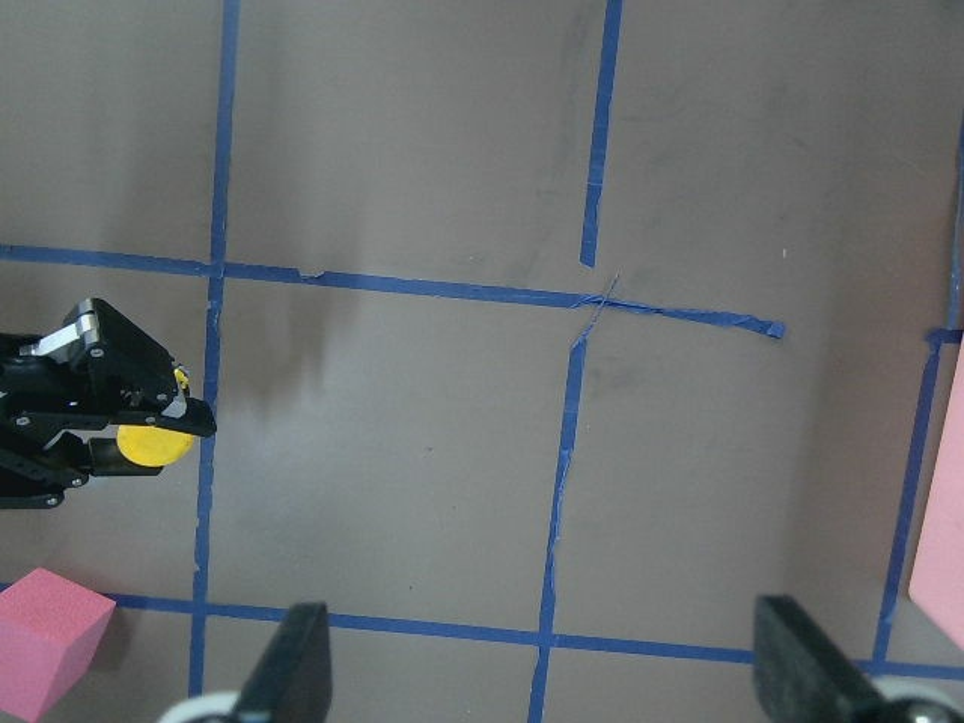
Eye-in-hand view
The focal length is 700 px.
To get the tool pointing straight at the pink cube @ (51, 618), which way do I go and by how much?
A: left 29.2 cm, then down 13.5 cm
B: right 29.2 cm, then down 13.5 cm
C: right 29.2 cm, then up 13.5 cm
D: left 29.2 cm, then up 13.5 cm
A
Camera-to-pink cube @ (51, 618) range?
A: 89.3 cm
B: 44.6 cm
B
